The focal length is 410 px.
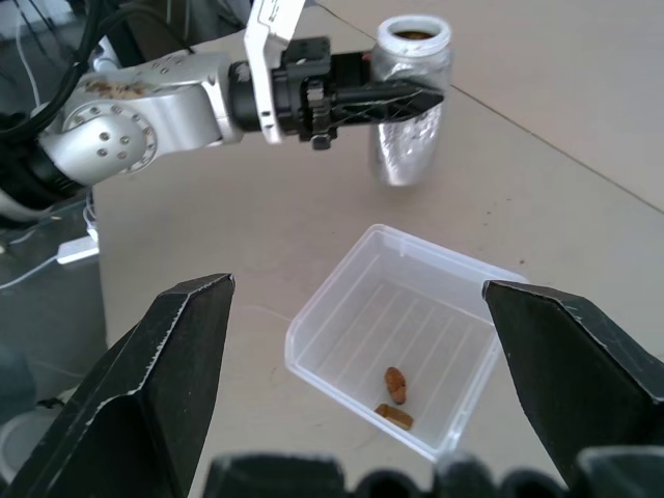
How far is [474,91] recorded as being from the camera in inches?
16.96

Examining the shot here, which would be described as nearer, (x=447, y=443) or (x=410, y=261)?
(x=447, y=443)

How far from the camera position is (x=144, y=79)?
255 millimetres

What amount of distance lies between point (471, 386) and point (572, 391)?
170 mm

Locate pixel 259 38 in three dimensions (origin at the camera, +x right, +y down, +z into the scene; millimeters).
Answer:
(-38, -119, 229)

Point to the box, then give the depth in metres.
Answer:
(348, 296), 0.282 metres

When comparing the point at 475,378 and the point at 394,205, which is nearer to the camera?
the point at 475,378

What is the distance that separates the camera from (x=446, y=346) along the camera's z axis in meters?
0.257

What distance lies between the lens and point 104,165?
25.9 cm

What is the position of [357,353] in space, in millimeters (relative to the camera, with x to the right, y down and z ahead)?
(19, 67, 262)

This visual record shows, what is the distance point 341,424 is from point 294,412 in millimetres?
30

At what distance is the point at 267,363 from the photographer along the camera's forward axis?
0.266 metres

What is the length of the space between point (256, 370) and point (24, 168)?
0.631 ft

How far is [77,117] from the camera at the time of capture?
245 millimetres

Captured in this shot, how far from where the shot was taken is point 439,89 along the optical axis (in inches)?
9.87

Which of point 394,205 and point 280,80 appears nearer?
point 280,80

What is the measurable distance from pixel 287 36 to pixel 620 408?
23.8 cm

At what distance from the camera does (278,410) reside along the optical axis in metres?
0.244
